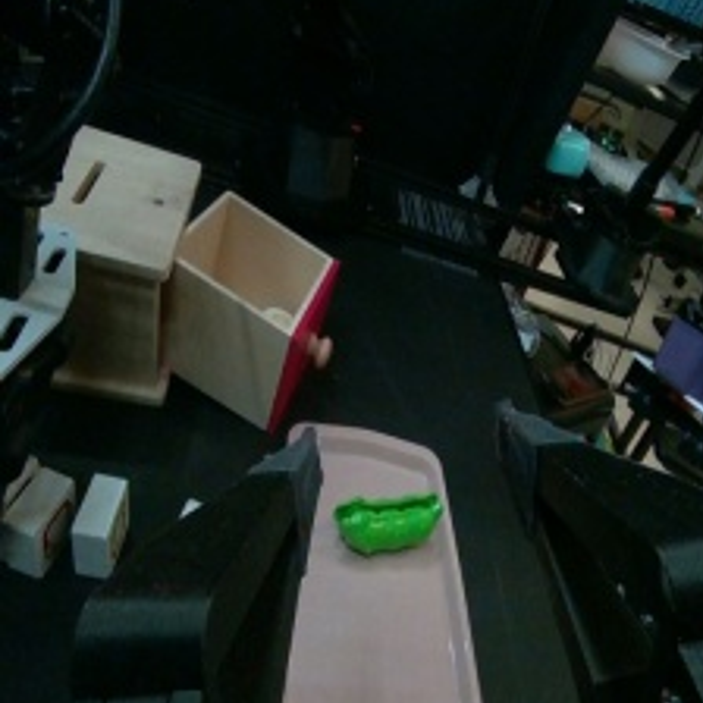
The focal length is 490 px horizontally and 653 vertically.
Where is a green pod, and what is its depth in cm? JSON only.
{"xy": [390, 522], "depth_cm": 39.1}
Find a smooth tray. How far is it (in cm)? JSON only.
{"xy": [378, 635], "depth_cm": 36.3}
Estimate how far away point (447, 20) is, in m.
0.758
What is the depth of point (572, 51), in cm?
79.7
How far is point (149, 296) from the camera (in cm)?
37.9
